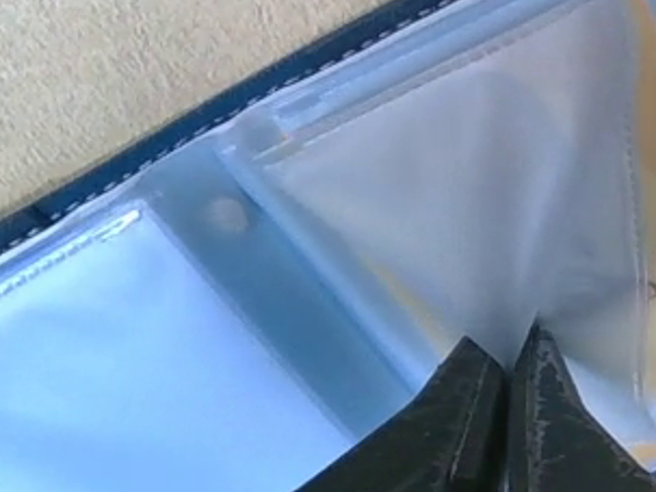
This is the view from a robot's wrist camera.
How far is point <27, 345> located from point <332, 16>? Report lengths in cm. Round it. Point <27, 345> and point <332, 16> sit about 7 centimetres from each other.
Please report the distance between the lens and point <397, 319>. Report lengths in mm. From where the picture was taken, point <397, 319> is about 150 millimetres away.
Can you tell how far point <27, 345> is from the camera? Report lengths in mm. The camera sees point <27, 345> at a depth of 157 millimetres.
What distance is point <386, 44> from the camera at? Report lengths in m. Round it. Relative to the camera, point <386, 44> sits at a depth of 0.13 metres.
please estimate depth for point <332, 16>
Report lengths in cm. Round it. Relative to the camera, point <332, 16> sits at a depth of 13 centimetres.
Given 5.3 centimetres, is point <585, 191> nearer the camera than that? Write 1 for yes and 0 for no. 0
